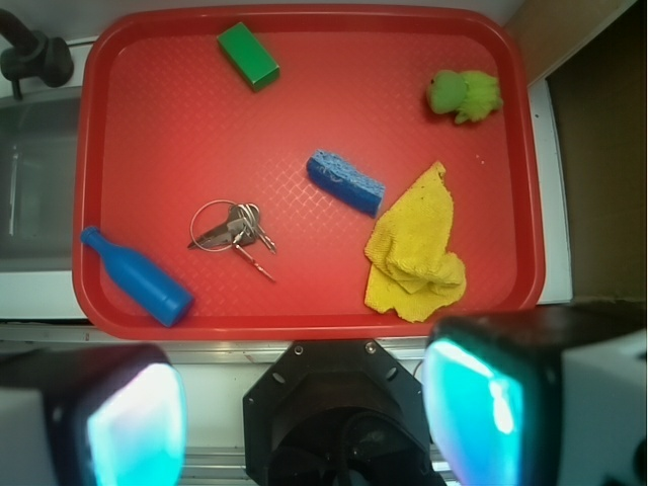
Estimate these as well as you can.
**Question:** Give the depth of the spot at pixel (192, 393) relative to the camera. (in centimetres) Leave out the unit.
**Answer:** 30.7

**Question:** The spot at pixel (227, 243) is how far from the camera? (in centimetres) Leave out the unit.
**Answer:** 31.1

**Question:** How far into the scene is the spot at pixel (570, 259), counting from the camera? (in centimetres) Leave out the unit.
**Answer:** 32.8

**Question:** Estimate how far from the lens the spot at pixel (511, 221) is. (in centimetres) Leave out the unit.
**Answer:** 32.0

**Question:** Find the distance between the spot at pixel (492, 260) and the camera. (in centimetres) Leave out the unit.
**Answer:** 31.6

